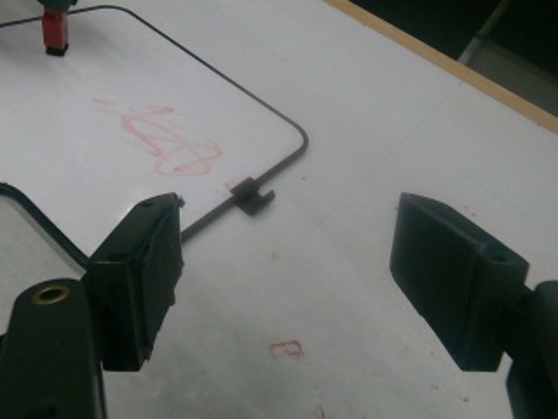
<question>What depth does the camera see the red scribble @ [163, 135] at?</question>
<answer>About 21.6 cm.</answer>
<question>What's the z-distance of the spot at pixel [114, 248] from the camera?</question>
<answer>About 7.2 cm.</answer>
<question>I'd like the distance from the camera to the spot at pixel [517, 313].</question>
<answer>About 7.2 cm.</answer>
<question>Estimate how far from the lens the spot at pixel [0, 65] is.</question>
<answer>About 21.5 cm.</answer>
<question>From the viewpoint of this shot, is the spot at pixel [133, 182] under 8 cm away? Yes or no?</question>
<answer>No.</answer>
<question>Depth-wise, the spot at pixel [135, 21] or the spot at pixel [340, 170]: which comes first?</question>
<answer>The spot at pixel [340, 170].</answer>
